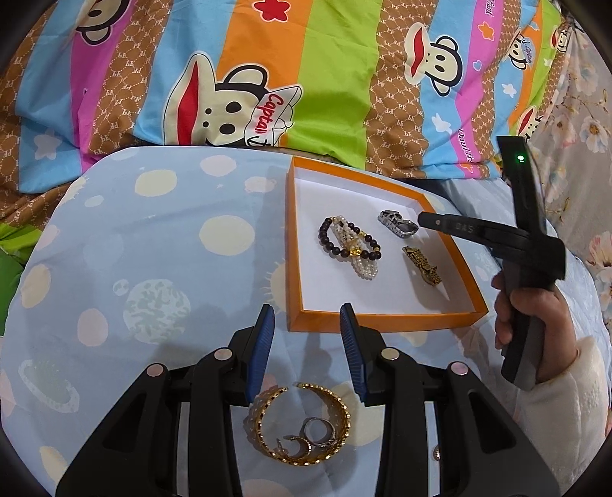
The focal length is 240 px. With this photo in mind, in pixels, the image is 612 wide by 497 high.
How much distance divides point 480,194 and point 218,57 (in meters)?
0.593

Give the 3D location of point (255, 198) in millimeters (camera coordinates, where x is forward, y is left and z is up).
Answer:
(242, 53, 52)

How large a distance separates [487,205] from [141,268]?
0.603m

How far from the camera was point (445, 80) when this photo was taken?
389 mm

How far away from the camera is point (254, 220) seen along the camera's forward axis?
0.221 metres

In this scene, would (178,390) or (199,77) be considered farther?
(199,77)

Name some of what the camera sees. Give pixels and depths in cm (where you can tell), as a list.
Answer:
- silver metal link watch (398,224): 27.4 cm
- white fleecy sleeve (565,414)
- striped cartoon-monkey quilt (237,77): 27.5 cm
- white floor (382,296): 20.3 cm
- cream pearl strand bracelet (362,264)
- wide gold openwork cuff bangle (307,426)

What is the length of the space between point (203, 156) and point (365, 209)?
0.732 ft

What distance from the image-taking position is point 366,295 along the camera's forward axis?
0.199m

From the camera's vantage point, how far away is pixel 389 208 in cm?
31.4

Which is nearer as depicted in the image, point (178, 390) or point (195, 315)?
point (178, 390)

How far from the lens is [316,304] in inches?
7.03

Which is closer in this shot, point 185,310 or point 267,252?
point 185,310

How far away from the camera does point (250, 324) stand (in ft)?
0.503

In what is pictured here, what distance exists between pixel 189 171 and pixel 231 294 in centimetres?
17.0

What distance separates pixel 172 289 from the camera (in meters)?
0.150

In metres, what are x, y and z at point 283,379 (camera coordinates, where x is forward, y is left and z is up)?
(0.134, 0.014, -0.084)

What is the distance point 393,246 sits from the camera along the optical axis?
257 millimetres
